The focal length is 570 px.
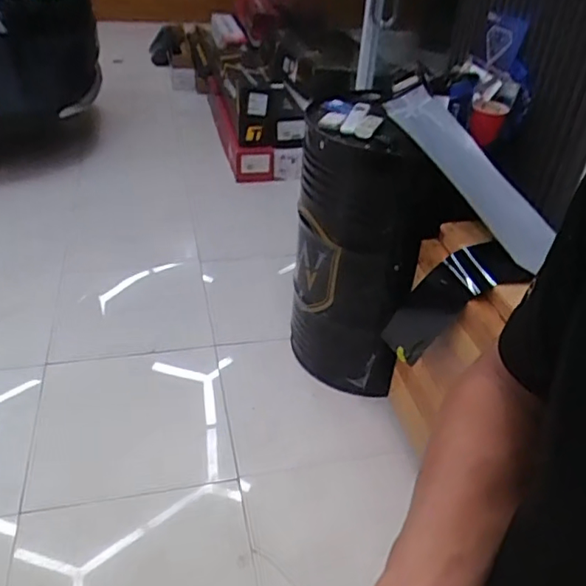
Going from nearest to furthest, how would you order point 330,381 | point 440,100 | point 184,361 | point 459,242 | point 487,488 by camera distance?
point 487,488
point 459,242
point 440,100
point 330,381
point 184,361

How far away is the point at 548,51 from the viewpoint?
149.8 cm

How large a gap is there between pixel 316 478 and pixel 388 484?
219 millimetres

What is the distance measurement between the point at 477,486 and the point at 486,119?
4.368 ft

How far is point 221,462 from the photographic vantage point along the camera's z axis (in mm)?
1761

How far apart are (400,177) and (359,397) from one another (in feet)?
2.500

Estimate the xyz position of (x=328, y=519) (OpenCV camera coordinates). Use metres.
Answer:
(0.102, 0.659, 1.653)

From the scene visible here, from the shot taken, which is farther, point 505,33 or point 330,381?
point 330,381

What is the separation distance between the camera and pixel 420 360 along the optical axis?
1.482 m

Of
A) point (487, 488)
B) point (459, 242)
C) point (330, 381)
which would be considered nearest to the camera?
point (487, 488)

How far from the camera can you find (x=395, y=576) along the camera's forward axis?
342mm

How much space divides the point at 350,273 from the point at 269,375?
527mm

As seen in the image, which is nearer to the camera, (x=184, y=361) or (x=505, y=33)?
(x=505, y=33)

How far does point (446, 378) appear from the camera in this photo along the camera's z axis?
1406mm

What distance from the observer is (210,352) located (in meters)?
2.237

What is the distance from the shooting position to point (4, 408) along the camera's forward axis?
2045 millimetres

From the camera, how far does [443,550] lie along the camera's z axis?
354mm

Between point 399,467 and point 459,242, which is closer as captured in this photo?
point 459,242

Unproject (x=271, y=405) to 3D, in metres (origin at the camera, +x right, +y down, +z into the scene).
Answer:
(-0.074, 0.384, 1.934)

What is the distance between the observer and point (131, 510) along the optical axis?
1723mm

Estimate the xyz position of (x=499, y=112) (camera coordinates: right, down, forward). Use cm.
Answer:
(55.1, -48.2, 151.7)

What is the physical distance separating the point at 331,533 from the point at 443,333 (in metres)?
0.679

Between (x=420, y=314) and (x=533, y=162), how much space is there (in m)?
0.512
